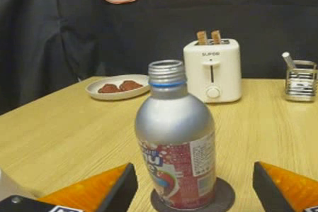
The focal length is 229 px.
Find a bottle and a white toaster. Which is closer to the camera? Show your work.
Bottle: at (175, 138), depth ≈ 18.6 cm
White toaster: at (212, 69), depth ≈ 57.4 cm
Comparison: 18.6 < 57.4
Closer to the camera: bottle
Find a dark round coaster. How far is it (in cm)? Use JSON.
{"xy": [223, 200], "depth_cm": 25.0}
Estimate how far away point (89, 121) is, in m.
0.51
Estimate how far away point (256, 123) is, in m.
0.46
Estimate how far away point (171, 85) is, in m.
0.19
